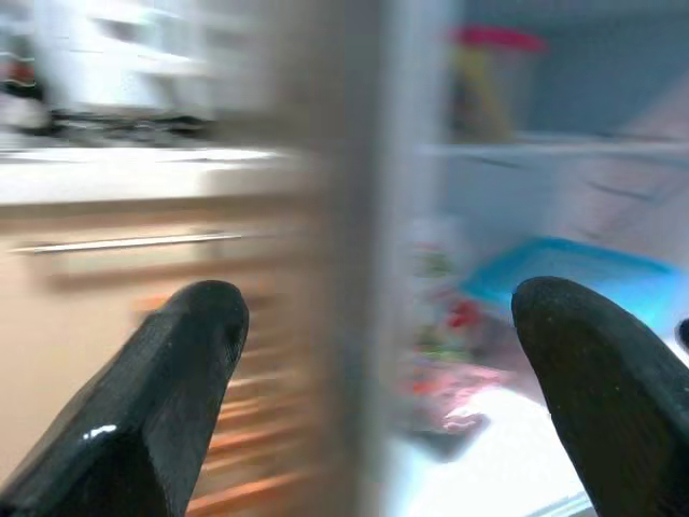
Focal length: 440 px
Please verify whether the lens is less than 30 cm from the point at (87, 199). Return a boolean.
False
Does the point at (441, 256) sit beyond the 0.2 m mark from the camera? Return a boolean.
True
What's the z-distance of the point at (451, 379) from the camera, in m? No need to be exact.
0.28
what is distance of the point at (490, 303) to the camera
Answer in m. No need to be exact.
0.31
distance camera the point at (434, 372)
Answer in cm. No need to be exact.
29
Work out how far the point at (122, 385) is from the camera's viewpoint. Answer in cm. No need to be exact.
6
